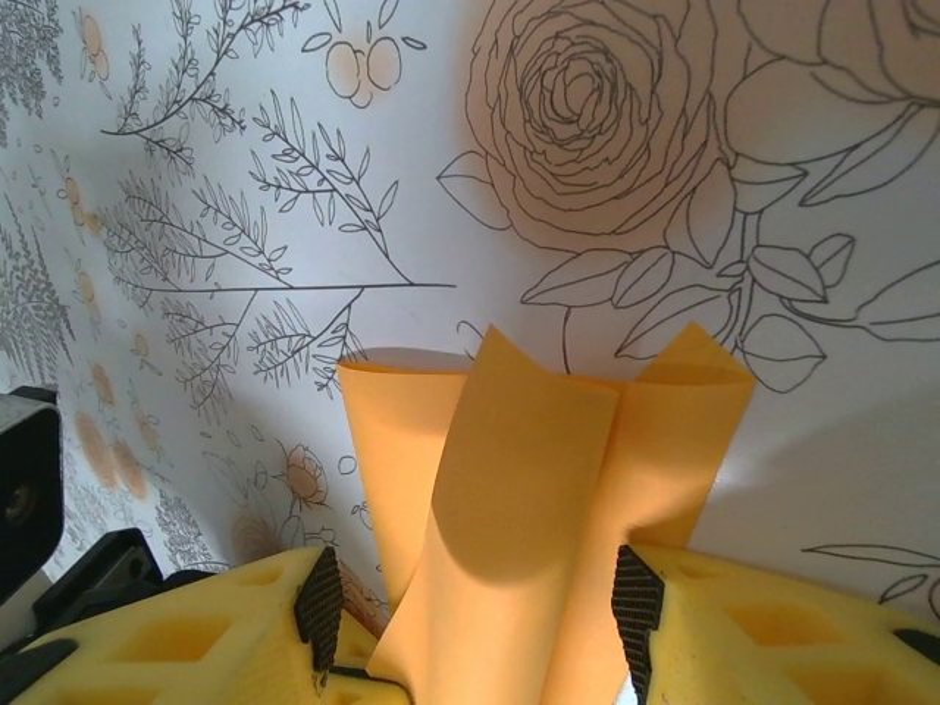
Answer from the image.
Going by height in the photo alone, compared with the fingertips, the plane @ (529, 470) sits higher.
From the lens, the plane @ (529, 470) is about 9 cm away.
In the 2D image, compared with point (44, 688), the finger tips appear higher.
